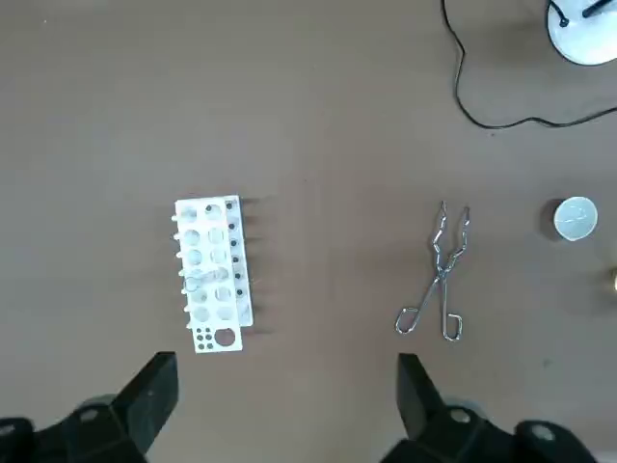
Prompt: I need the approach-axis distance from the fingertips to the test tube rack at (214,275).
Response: 36.7 centimeters

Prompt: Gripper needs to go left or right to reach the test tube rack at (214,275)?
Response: left

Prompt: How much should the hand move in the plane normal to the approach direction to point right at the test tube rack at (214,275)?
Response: 13.3 centimeters left and 5.1 centimeters down

